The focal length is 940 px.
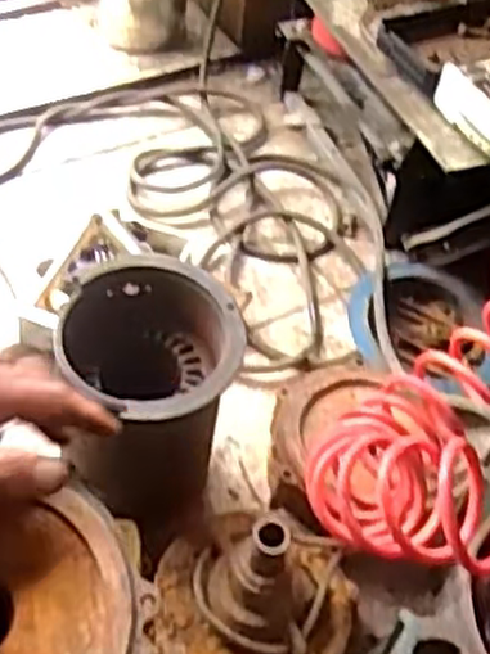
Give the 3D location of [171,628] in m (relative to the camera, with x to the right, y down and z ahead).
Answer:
(-0.056, 0.226, 0.752)

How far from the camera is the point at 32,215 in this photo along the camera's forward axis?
3.457 feet

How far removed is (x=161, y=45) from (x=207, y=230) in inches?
12.77

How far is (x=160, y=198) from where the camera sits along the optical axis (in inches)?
42.27

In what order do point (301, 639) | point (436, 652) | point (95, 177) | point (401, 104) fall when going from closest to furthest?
1. point (436, 652)
2. point (301, 639)
3. point (401, 104)
4. point (95, 177)

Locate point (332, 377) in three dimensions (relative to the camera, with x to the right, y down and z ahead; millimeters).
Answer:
(79, 43, 873)

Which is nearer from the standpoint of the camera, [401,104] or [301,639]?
[301,639]

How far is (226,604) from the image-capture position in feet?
2.403

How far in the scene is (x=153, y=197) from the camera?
3.516 feet

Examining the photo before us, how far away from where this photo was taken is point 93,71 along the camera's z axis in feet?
4.012

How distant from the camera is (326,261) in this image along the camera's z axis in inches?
41.20

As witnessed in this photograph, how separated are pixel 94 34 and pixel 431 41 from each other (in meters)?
0.534

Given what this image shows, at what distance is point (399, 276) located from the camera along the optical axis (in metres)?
1.009

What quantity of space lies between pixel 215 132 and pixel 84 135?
0.162 meters

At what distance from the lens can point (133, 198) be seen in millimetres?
1063

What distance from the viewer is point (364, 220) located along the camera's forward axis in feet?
3.580

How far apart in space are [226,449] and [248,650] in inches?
7.51

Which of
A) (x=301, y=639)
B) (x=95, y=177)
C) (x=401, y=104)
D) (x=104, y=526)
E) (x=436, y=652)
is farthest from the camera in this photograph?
(x=95, y=177)

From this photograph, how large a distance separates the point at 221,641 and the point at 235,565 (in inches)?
2.64

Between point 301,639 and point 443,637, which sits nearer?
point 443,637

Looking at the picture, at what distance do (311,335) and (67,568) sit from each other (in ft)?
1.808

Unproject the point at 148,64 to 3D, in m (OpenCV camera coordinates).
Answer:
(-0.128, -0.349, 1.220)
